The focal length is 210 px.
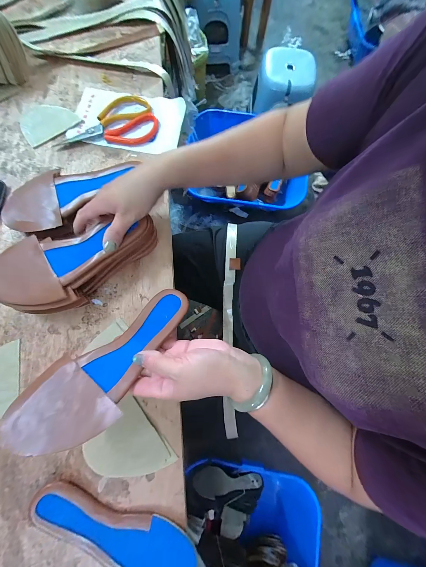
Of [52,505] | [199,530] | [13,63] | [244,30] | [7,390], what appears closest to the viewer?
[52,505]

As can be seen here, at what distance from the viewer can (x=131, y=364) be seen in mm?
248

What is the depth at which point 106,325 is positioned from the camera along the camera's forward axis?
0.33 meters

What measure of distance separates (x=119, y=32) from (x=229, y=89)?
112.2cm

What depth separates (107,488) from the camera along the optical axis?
279 mm

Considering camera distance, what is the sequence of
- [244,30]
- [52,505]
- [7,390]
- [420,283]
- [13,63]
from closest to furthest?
[420,283]
[52,505]
[7,390]
[13,63]
[244,30]

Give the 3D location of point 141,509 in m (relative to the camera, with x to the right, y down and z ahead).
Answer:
(-0.094, 0.299, 0.277)

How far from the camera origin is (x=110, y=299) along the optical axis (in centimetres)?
33.5

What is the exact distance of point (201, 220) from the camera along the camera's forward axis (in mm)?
1119

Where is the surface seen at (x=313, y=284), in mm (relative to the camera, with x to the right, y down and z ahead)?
(96, 1, 200)

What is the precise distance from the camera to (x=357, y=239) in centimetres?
17.3

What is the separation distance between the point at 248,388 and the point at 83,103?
0.59 m

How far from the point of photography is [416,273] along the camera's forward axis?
146mm

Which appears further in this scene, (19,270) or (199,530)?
(199,530)

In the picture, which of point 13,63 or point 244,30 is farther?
point 244,30

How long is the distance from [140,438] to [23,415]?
0.15 m

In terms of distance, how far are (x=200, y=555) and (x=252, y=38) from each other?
8.156 ft

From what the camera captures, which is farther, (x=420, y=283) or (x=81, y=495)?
(x=81, y=495)

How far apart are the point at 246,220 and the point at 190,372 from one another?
41.49 inches

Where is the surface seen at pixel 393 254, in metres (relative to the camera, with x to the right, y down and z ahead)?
(0.137, -0.022, 0.159)

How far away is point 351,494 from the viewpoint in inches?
9.81

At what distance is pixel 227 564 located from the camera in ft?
2.11

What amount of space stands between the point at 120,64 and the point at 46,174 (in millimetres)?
299
